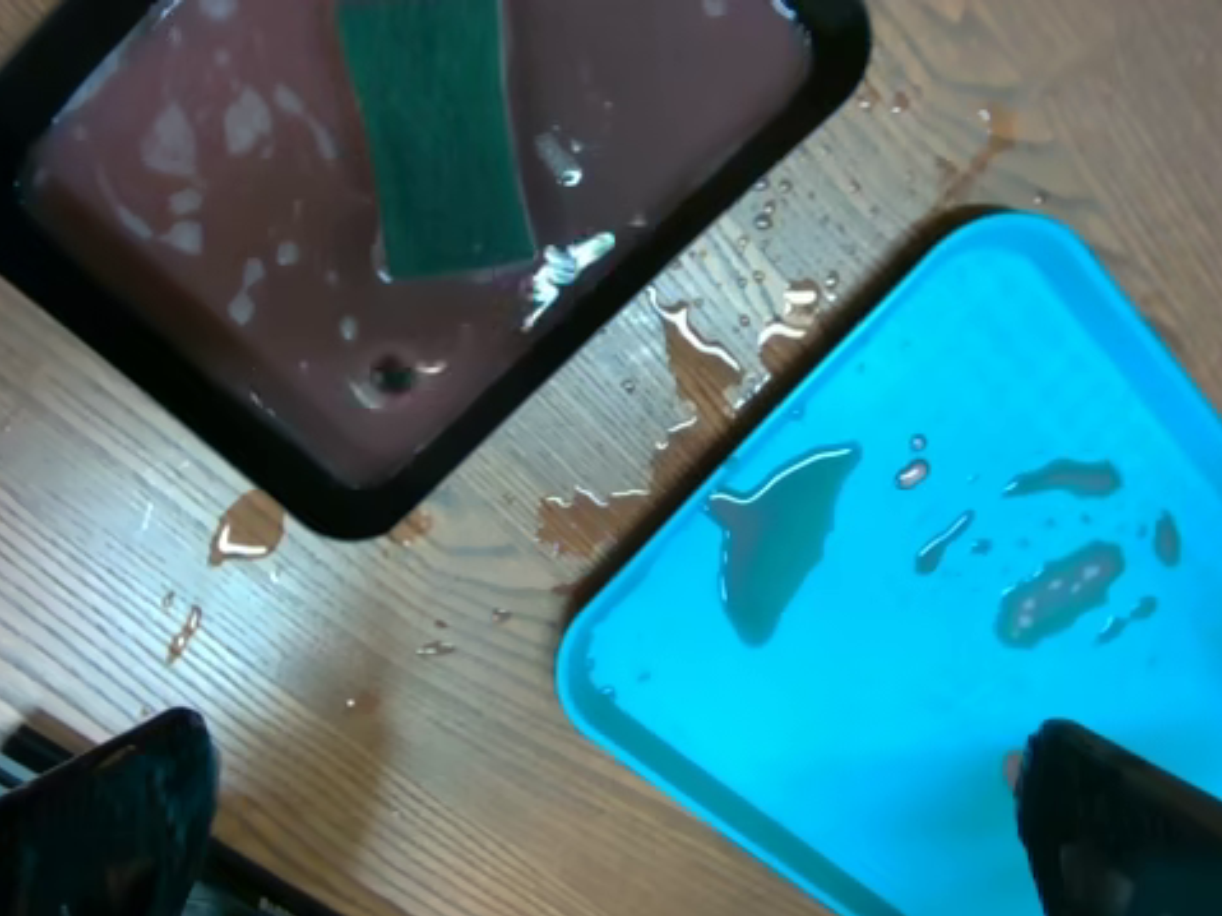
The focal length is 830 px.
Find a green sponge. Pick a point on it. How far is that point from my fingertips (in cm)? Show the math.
Where the fingertips would meet: at (610, 755), depth ≈ 9.5 cm
Green sponge: at (424, 47), depth ≈ 27.1 cm
Forward = object depth - fingertip depth = 27.1 - 9.5 = 17.6 cm
Right of the fingertips ≈ -6.3 cm
Down from the fingertips ≈ -17.0 cm
Total distance = √(forward² + right² + down²) = √(17.6² + (-6.3)² + (-17.0)²) = 25.3 cm
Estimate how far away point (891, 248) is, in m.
0.346
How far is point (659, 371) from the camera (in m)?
0.348
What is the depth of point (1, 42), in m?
0.278
